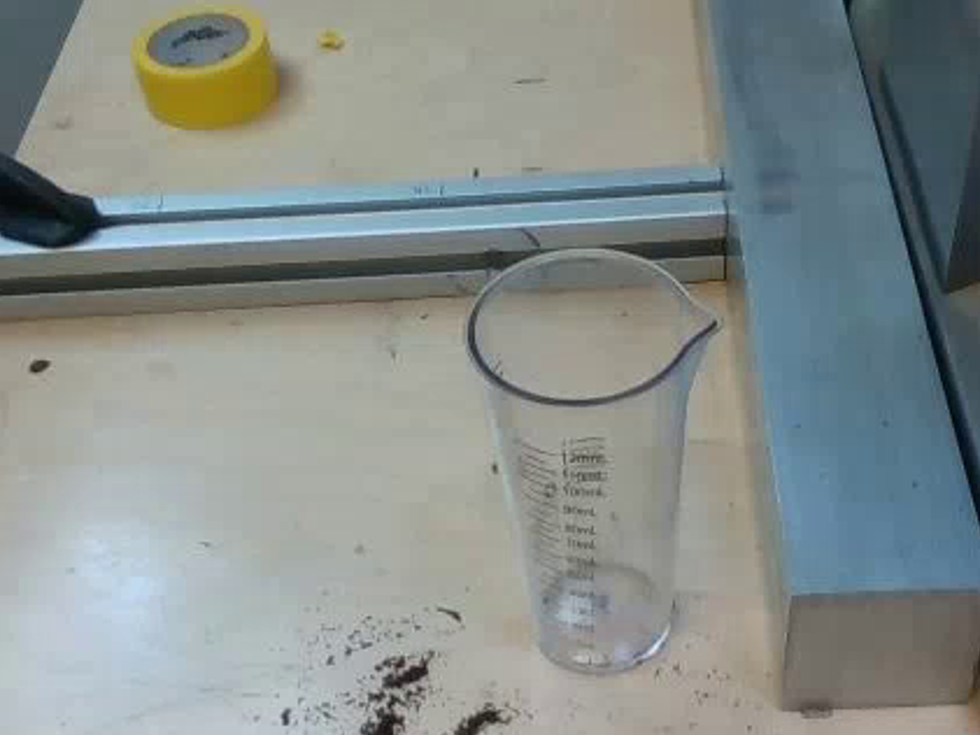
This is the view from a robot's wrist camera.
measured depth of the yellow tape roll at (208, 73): 563 millimeters
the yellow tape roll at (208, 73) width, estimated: 51 millimeters
